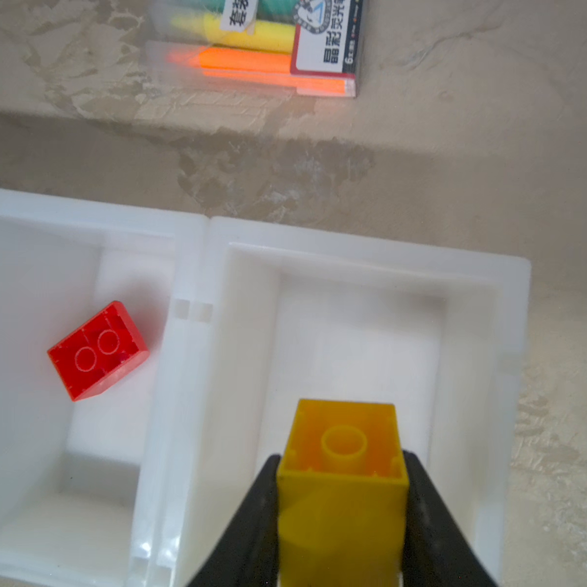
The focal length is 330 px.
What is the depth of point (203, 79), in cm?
21.8
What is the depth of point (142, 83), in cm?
22.5
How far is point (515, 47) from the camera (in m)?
0.204
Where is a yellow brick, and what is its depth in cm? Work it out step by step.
Pixel: (342, 507)
Opposite edges: (278, 493), (407, 493)
Size in pixels = 407 - 278 = 129 px
Actual size ≈ 2.9 cm
Depth = focal length * actual size / size in pixels = 330 * 2.9 / 129 = 7.4 cm
